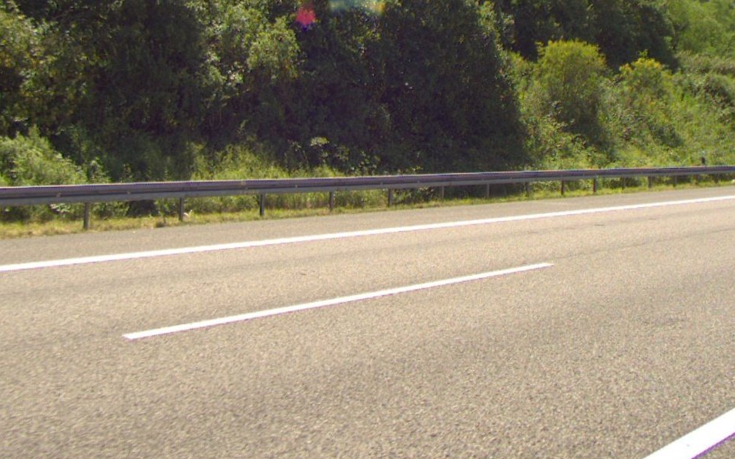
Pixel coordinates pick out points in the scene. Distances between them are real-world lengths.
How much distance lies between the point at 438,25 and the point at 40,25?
1231 centimetres

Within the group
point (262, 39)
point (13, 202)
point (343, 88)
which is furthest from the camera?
point (343, 88)

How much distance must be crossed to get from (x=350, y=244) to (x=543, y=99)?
996 inches

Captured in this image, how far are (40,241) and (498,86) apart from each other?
69.5 feet

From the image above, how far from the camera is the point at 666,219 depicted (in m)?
15.7

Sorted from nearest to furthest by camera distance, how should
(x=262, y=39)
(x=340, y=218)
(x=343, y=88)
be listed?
1. (x=340, y=218)
2. (x=262, y=39)
3. (x=343, y=88)

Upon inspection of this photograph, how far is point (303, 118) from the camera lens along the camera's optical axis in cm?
2277

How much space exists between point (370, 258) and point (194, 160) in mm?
9888

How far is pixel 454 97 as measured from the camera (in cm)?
2590

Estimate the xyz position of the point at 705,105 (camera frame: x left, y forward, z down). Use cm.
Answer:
(-1978, 4622, -712)

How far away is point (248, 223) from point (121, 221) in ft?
8.37

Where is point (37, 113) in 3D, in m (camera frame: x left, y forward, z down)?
(7.66, 17.05, -2.57)

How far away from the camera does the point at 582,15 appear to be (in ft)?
136

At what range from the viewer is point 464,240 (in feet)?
38.6

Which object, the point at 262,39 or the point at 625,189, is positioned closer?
the point at 262,39

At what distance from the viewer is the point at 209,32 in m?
20.1

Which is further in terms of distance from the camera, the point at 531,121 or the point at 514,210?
the point at 531,121

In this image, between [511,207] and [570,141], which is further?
[570,141]

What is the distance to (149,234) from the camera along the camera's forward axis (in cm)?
1212

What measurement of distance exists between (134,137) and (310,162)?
5130 millimetres

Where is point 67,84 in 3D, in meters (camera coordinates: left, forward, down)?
(7.07, 17.32, -3.27)

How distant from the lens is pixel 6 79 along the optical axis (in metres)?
16.9

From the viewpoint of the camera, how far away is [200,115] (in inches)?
788
